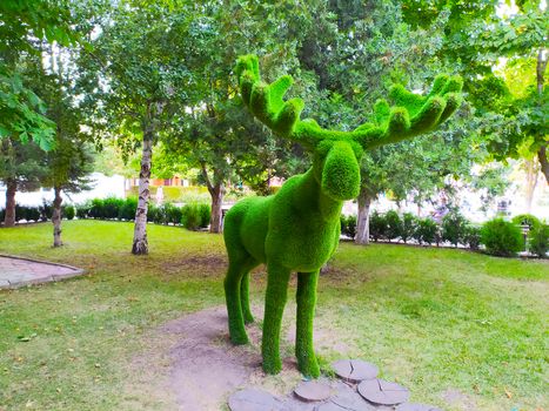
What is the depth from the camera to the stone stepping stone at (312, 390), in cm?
378.1
